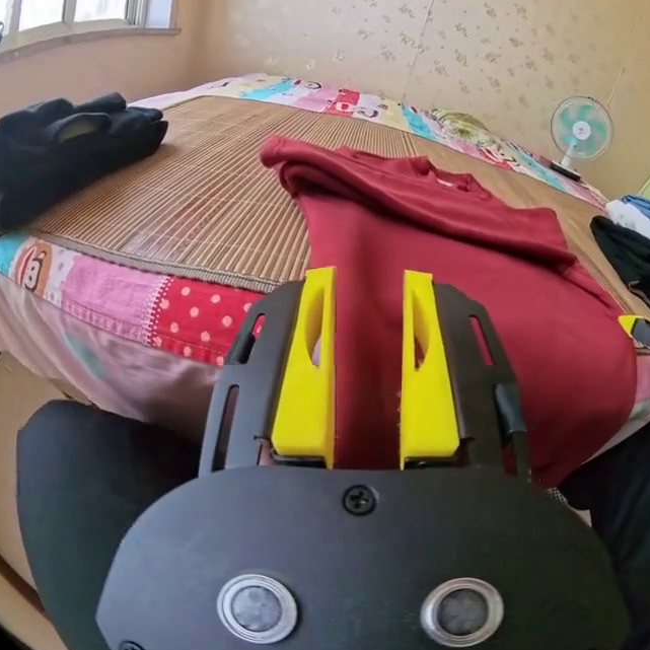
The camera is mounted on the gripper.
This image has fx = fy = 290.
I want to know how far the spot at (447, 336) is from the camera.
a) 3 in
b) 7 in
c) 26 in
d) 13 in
a
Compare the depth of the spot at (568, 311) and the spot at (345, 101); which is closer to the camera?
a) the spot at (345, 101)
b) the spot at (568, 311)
b
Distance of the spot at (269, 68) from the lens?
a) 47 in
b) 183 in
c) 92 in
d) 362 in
a
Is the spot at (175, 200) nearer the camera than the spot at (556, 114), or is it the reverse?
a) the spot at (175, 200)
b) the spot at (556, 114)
a
